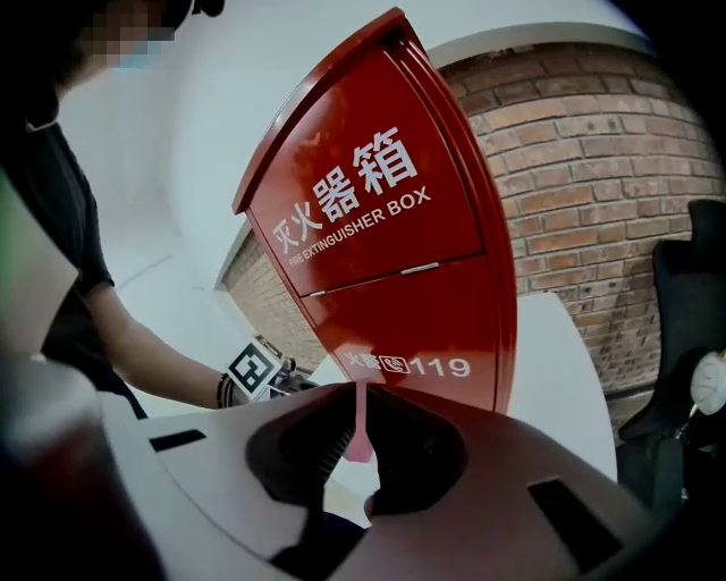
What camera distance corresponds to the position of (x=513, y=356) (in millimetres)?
146

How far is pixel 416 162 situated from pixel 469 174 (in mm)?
39

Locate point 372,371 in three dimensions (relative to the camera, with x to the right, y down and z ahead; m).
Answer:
(0.027, 0.136, 0.314)

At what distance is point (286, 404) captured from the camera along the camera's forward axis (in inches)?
2.79

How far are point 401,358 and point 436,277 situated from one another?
5.62 inches

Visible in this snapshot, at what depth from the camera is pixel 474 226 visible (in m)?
0.111

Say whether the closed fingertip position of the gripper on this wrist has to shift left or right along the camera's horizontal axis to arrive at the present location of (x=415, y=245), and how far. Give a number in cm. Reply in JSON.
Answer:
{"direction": "right", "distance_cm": 5.8}

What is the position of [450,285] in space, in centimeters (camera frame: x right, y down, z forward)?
(8.6, -1.4, 14.8)

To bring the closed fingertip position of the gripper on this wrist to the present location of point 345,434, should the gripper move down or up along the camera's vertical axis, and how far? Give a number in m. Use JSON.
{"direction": "down", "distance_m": 0.031}

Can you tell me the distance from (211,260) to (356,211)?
1.739 m

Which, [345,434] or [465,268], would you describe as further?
[465,268]

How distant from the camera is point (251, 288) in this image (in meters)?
1.436

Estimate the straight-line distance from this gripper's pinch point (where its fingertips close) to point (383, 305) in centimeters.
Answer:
11.7

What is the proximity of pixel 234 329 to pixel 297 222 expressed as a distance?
2.437 meters

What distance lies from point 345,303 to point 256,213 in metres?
0.208

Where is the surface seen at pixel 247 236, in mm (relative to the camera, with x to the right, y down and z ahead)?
(-730, -421, 978)

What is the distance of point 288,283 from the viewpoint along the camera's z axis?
30.0 centimetres

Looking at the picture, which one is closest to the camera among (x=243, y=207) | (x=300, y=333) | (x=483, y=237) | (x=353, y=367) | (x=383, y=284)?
(x=483, y=237)

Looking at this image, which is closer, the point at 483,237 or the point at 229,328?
the point at 483,237

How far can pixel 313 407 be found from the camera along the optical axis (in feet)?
0.237

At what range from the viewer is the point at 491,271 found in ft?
0.399

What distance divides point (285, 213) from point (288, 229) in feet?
0.074

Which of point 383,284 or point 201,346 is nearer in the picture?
point 383,284

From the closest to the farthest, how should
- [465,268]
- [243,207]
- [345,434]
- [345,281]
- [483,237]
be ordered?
[345,434] < [483,237] < [465,268] < [345,281] < [243,207]

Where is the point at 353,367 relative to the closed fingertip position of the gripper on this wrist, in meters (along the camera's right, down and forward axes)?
(-0.004, 0.085, 0.236)

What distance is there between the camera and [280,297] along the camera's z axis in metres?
1.222

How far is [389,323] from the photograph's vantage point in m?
0.219
